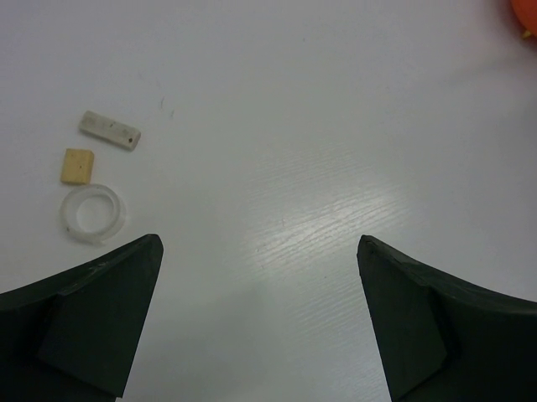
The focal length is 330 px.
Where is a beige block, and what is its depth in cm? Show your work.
Location: (77, 167)
Endpoints: (74, 184), (80, 149)
Apparent span = √((80 − 74)² + (184 − 149)²) = 36 px
True span ≈ 3.3 cm
Depth = focal length × true span ÷ apparent span = 330 × 3.3 ÷ 36 = 30.2 cm
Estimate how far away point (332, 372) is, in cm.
30.1
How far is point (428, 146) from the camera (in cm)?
37.3
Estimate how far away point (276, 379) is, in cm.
29.2
